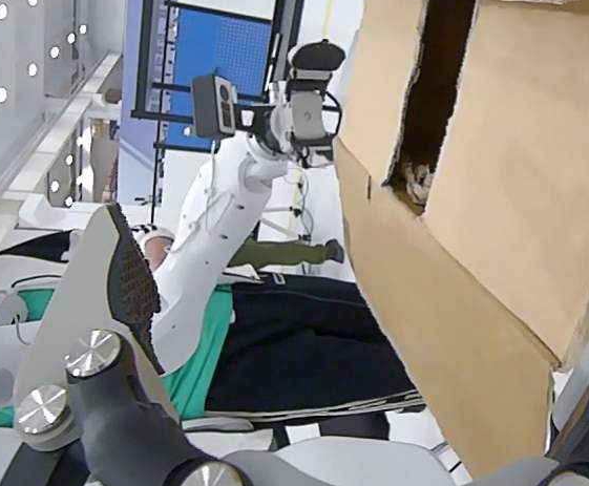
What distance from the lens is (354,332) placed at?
1.166 m

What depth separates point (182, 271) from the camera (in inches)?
30.62

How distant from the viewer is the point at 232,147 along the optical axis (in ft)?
2.333

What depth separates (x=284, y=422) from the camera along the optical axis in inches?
41.13

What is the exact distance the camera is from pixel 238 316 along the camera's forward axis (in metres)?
1.135

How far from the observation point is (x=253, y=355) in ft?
3.607

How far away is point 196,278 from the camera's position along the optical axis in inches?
30.73
